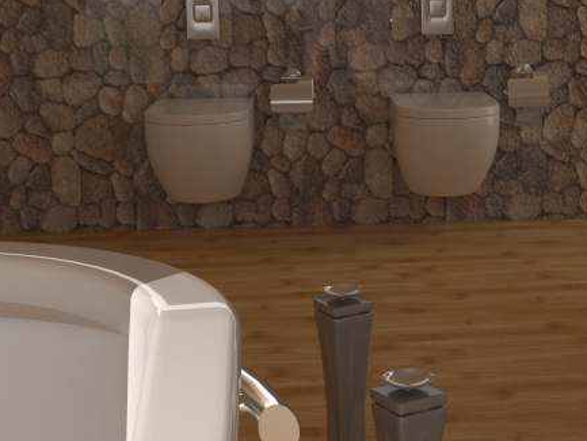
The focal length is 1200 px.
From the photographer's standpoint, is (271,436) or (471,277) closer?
(271,436)

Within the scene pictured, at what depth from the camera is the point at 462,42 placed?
4.50 metres

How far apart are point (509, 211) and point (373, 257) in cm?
74

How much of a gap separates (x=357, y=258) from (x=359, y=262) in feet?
0.19

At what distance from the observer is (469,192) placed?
431 cm

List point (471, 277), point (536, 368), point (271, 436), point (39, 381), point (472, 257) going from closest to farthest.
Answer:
point (271, 436) < point (39, 381) < point (536, 368) < point (471, 277) < point (472, 257)

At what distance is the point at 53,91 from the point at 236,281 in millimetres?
1180

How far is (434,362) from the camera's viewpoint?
122 inches

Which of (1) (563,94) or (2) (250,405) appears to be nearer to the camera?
(2) (250,405)

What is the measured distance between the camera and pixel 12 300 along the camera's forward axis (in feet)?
4.78

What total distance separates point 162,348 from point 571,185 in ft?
12.1

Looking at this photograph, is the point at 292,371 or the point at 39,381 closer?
the point at 39,381

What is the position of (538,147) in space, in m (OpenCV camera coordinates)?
(0.95, -0.28, 4.58)

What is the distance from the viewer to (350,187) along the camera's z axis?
182 inches

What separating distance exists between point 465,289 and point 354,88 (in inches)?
43.9

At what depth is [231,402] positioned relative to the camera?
108 cm

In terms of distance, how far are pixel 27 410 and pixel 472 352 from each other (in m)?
1.89

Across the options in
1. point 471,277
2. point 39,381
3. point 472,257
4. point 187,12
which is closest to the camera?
point 39,381

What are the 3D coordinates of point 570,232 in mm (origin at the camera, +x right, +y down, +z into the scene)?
(1029, 46, 4437)

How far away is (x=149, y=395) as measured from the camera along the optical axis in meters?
1.09

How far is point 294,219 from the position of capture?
466 cm

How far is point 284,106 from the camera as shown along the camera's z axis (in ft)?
14.5

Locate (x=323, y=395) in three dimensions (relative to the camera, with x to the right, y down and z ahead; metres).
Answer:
(0.07, 0.42, 2.91)
